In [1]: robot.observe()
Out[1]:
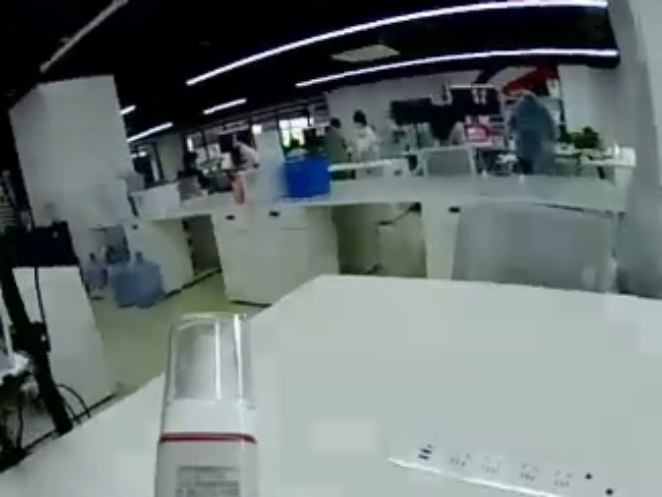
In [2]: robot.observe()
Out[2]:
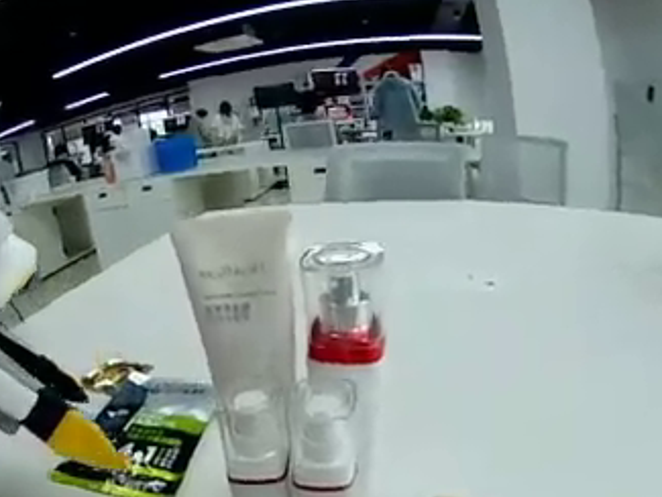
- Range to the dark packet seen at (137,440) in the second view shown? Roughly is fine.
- 0.3 m.
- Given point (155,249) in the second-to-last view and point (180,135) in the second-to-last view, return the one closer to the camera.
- Point (155,249) in the second-to-last view.
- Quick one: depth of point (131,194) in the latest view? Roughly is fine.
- 2.6 m.
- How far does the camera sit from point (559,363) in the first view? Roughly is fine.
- 0.6 m.
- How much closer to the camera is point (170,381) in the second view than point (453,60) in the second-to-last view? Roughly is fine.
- 4.8 m.
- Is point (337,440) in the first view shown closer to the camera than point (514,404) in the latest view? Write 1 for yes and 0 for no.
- 0
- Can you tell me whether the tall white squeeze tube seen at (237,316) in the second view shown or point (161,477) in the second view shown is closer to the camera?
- The tall white squeeze tube seen at (237,316) in the second view shown.
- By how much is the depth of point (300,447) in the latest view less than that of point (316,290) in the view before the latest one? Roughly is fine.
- 0.9 m.
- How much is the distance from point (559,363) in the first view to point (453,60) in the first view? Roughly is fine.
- 5.4 m.
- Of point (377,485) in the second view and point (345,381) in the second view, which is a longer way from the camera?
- Point (377,485) in the second view.
